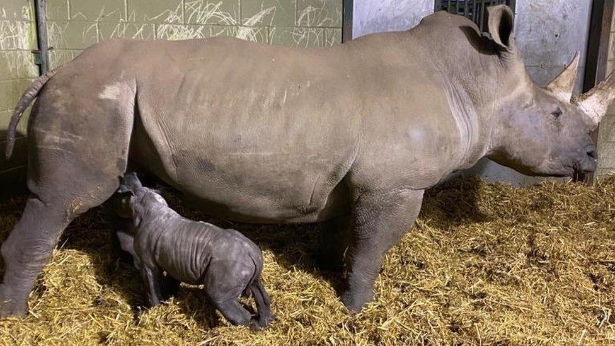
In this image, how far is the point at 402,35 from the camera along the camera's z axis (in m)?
3.47

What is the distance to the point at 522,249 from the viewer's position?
414cm

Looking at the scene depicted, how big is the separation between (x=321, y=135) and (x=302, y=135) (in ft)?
0.32

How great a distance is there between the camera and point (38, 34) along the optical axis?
4.98m

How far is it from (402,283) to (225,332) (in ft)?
3.97

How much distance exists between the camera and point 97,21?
500 cm

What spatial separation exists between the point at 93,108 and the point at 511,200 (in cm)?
368

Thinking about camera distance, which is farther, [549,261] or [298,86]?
[549,261]

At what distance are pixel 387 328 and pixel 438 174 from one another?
0.87m

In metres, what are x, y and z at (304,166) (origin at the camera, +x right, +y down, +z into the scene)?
(-0.02, -0.03, 3.13)

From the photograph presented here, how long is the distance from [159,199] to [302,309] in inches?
38.9

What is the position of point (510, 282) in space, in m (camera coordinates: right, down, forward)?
(1.30, 0.70, 3.76)

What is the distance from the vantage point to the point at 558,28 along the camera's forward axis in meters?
5.53

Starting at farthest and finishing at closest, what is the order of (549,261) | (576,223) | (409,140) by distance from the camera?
(576,223)
(549,261)
(409,140)

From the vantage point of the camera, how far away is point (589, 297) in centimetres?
363

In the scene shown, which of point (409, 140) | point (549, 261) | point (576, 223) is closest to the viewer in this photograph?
point (409, 140)

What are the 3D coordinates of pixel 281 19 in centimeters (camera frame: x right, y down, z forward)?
(-23, -137, 525)

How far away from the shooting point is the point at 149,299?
3.16 meters

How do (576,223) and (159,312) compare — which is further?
(576,223)

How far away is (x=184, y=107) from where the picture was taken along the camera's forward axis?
3.09 m

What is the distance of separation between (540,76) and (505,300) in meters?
2.97

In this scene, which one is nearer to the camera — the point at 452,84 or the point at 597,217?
the point at 452,84

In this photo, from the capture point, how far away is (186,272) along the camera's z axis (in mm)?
2967
